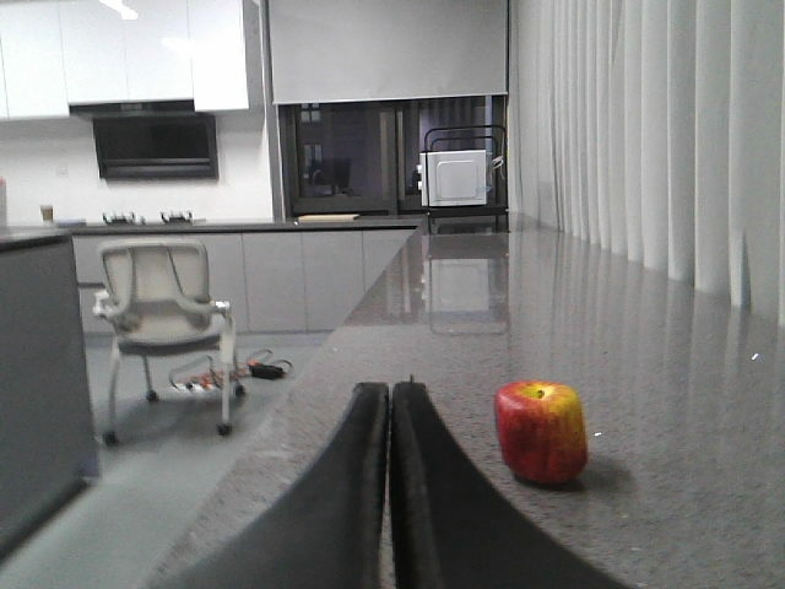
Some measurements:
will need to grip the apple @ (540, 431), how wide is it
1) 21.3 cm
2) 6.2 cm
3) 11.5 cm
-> 2
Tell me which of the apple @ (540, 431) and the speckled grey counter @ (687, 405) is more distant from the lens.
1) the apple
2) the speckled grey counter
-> 2
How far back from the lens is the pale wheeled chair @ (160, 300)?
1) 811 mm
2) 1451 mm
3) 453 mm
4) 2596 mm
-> 4
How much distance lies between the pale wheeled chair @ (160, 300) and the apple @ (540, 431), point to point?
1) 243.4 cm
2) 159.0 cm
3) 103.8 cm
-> 1
